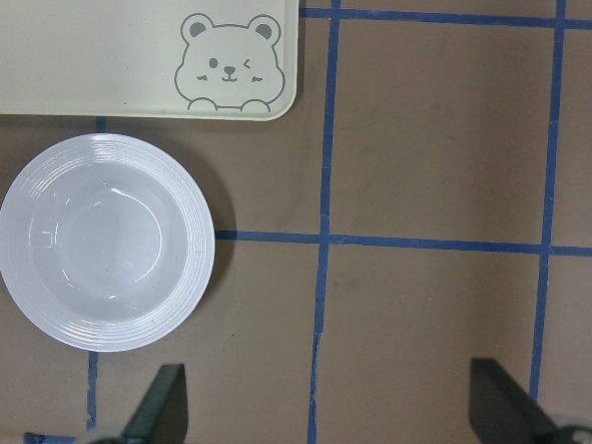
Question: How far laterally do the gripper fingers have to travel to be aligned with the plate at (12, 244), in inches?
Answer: 11.7in to the left

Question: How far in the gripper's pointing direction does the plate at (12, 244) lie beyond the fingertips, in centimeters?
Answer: 31.5cm

